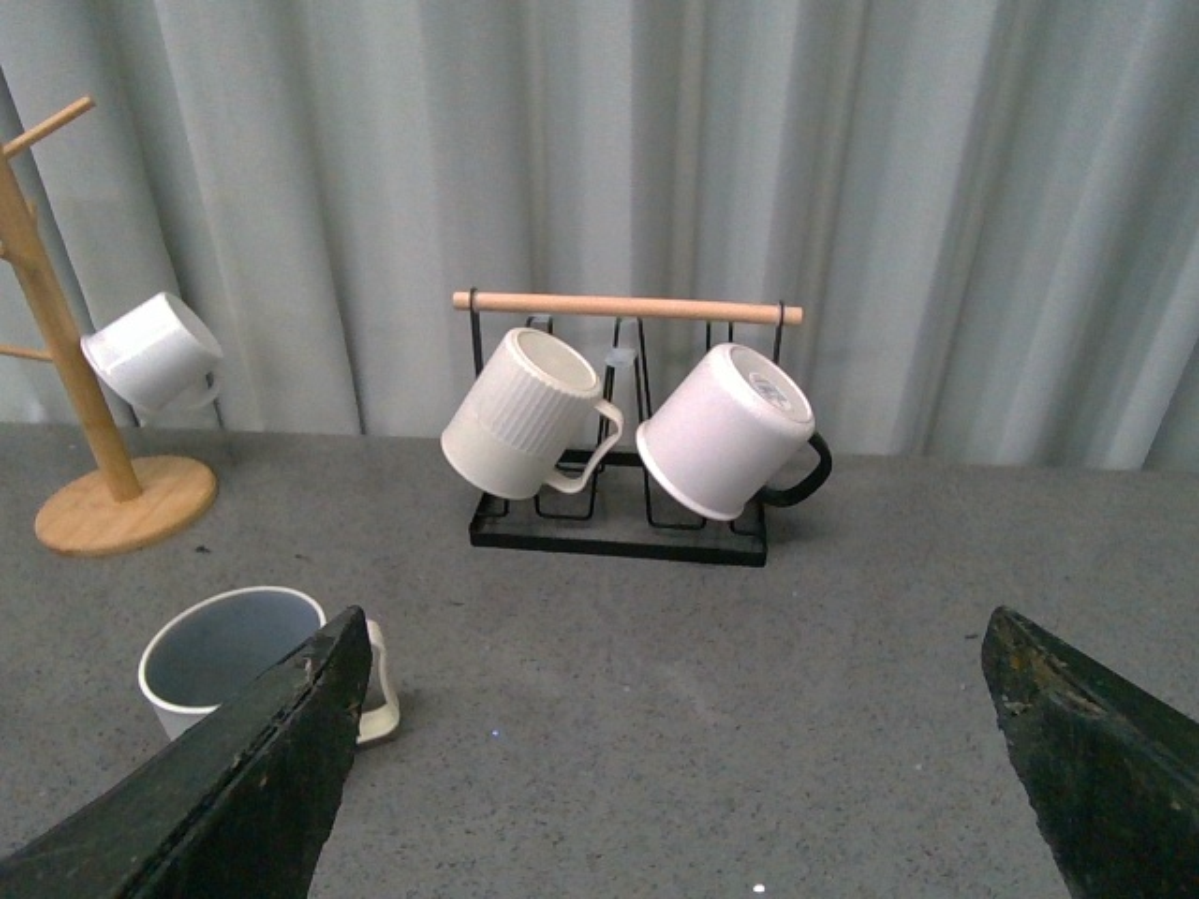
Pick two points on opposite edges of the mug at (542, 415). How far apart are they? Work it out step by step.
Physical size ~ 11.7 cm
Opposite edges: (491, 493), (582, 356)
Size in the image = sqrt((582 - 491)**2 + (493 - 356)**2) = 164 px
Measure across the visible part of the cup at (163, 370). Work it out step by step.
Physical size ~ 7.9 cm
Opposite edges: (129, 312), (186, 408)
Size in the image = sqrt((186 - 129)**2 + (408 - 312)**2) = 112 px
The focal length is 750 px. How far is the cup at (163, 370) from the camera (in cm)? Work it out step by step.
Depth = focal length * physical size / size in the image = 750 * 7.9 / 112 = 52.9 cm
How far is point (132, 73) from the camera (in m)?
0.58
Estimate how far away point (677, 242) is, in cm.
65.3
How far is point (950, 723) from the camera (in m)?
0.43
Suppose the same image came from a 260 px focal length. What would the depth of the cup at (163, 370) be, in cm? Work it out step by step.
Depth = focal length * physical size / size in the image = 260 * 7.9 / 112 = 18.3 cm
